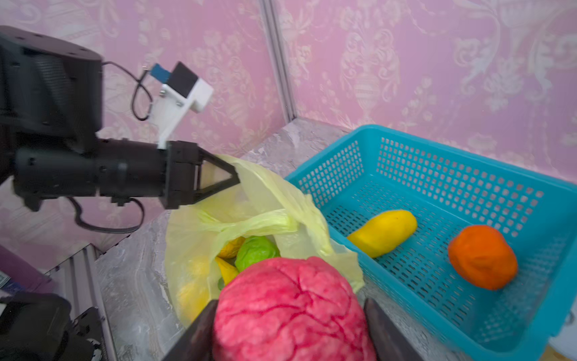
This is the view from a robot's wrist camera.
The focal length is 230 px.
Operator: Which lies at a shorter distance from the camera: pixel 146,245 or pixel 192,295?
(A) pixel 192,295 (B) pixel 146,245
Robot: A
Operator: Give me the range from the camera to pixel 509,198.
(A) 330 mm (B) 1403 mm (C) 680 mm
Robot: A
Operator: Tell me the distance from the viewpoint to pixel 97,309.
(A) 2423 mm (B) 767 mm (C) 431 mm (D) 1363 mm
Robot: C
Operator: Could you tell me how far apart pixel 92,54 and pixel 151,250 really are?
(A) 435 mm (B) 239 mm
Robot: A
